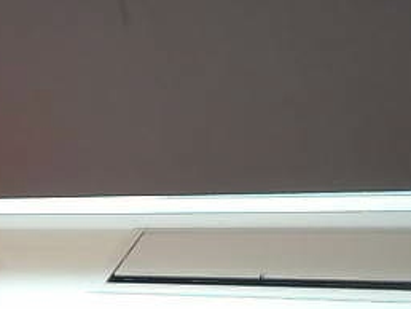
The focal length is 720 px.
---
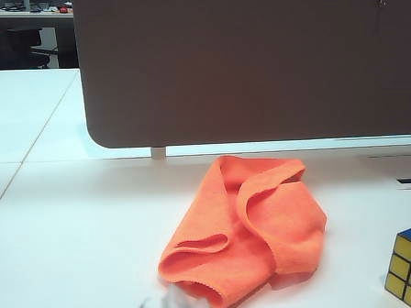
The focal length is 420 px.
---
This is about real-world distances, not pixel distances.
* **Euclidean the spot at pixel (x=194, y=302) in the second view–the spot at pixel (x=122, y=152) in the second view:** 0.362 m
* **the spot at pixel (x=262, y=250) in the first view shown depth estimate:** 0.584 m
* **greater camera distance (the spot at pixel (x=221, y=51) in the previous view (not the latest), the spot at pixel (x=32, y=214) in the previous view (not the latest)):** The spot at pixel (x=32, y=214) in the previous view (not the latest)
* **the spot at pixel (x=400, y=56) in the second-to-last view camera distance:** 0.575 m
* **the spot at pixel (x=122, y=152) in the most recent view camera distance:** 0.667 m
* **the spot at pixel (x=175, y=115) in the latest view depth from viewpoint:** 0.615 m
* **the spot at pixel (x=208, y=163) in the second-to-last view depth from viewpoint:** 0.644 m
